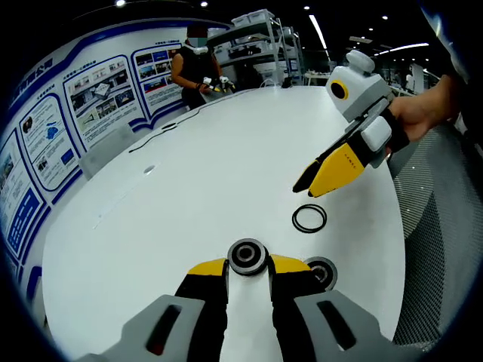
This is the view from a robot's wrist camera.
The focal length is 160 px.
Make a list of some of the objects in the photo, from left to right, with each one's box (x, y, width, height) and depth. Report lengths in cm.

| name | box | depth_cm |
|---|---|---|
| white plastic bin | [214, 47, 16, 16] | 195.7 |
| white plastic bin | [254, 61, 33, 12] | 278.2 |
| white plastic bin | [259, 70, 28, 16] | 194.5 |
| white plastic bin | [286, 45, 11, 13] | 219.7 |
| black rubber ring | [292, 204, 35, 29] | 20.5 |

